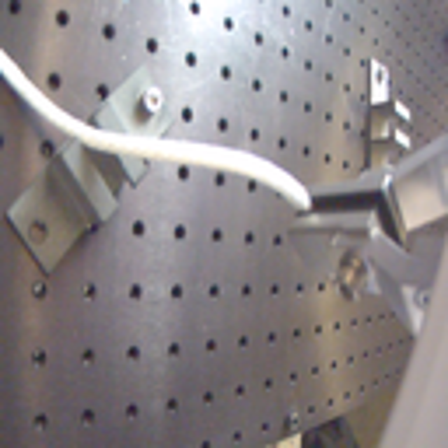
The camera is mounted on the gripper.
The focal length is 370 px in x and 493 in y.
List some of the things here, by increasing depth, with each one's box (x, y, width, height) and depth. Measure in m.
metal bracket: [7, 66, 165, 207]; 0.158 m
silver bolt: [140, 88, 24, 28]; 0.184 m
metal bracket: [368, 60, 45, 108]; 0.300 m

